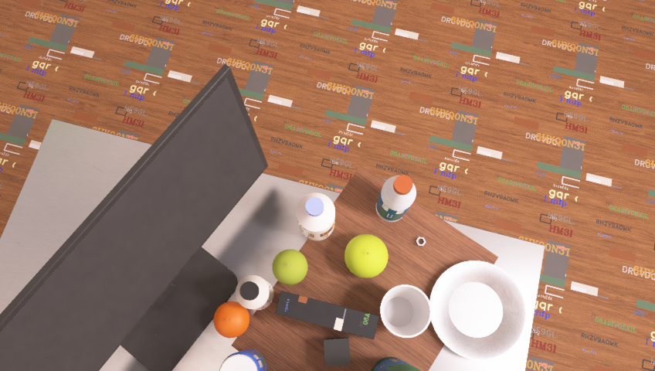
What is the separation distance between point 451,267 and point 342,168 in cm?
80.4

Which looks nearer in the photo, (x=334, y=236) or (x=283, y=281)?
(x=283, y=281)

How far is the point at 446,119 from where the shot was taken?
1728 millimetres

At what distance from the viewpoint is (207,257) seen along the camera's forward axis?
941 mm

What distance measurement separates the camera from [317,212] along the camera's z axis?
2.690 ft

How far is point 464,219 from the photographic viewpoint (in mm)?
1638

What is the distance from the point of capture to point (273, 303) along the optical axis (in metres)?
0.929

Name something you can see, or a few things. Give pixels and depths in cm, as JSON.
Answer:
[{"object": "monitor", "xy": [144, 250], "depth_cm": 67.4}, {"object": "bottle", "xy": [395, 198], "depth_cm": 83.4}]

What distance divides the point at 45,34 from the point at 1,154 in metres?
0.461

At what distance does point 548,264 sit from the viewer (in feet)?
5.249

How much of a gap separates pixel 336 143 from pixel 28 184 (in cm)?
95.3

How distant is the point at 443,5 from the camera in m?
1.843

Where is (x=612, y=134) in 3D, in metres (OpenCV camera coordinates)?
(0.959, -0.171, 1.712)

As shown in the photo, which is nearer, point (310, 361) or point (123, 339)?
point (123, 339)

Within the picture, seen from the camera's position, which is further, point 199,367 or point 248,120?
point 199,367

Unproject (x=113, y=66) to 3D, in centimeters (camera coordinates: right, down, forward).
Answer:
(-75.2, -41.6, 178.1)

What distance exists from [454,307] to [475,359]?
0.093 metres

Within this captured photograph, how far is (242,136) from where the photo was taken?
0.719m
